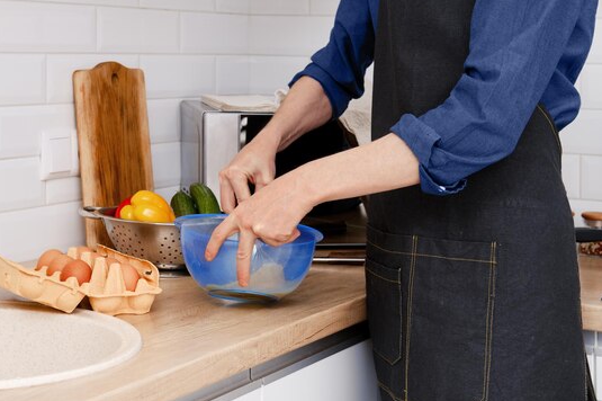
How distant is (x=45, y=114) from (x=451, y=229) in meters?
0.79

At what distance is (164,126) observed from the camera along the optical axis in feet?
6.76

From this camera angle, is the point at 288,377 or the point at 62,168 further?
the point at 62,168

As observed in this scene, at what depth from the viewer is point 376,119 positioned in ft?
4.78

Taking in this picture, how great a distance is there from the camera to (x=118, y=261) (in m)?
1.50

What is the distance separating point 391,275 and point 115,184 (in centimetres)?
67

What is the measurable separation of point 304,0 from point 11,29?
2.58ft

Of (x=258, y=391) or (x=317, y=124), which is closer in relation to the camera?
(x=258, y=391)

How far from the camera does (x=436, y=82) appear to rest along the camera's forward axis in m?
1.34

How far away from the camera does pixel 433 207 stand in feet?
4.47

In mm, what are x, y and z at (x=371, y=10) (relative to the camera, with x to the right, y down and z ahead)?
(106, -284, 1525)

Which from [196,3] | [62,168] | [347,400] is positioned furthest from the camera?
[196,3]

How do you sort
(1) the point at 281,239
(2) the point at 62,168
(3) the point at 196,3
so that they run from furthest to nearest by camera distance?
1. (3) the point at 196,3
2. (2) the point at 62,168
3. (1) the point at 281,239

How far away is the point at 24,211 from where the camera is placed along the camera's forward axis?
5.73 ft

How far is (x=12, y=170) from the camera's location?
1.72m

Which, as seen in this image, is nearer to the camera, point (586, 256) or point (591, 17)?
point (591, 17)

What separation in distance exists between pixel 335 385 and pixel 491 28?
589 millimetres

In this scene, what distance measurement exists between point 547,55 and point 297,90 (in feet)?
1.72

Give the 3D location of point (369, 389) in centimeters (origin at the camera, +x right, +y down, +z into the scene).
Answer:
(11, 30, 160)

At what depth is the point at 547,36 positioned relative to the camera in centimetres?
120

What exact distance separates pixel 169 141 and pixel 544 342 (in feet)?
3.26

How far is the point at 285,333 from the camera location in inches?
52.4

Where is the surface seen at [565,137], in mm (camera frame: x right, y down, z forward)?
(537, -127, 2060)
